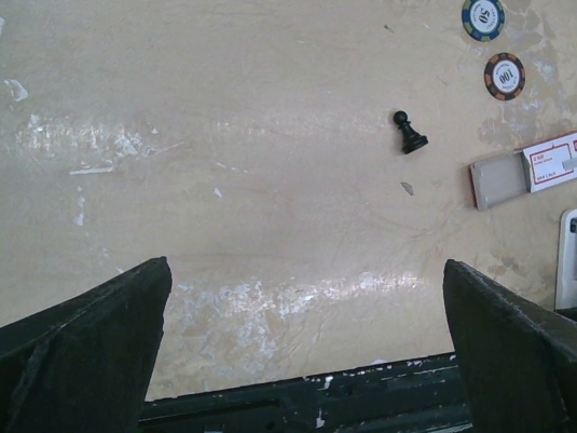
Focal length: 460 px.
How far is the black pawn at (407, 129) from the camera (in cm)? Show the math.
Real size ≈ 3.3 cm
Endpoints: (398, 111), (417, 148)
Size in the image = √((417 − 398)² + (148 − 111)²) = 42 px
Depth = focal length × real size / size in the image = 460 × 3.3 / 42 = 36.1 cm
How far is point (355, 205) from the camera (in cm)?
35.6
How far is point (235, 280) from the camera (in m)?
0.332
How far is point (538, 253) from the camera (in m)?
0.413
